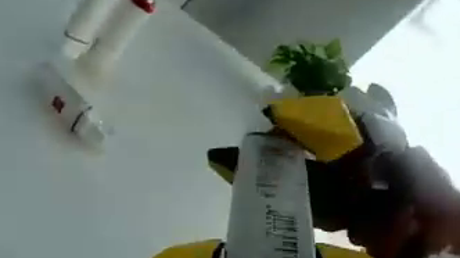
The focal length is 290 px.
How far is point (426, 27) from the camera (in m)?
2.377
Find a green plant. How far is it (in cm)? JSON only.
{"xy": [313, 68], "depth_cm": 110.4}
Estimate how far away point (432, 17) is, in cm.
236.6
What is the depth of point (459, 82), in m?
2.160
